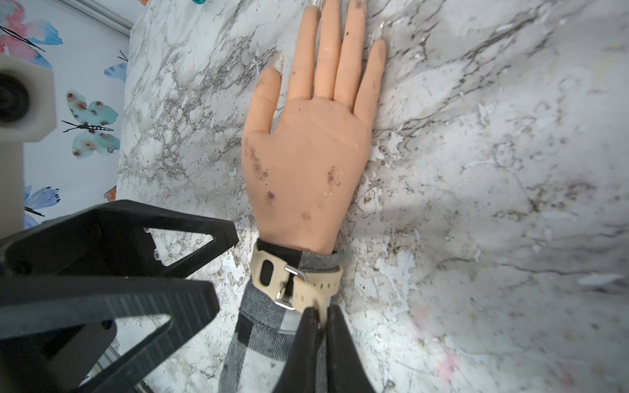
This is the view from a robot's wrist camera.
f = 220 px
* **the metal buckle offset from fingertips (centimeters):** 1.5 to the left, then 0.2 up, then 2.7 forward
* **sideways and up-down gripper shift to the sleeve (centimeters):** 3.1 to the left, then 3.5 down
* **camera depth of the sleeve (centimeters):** 12.1
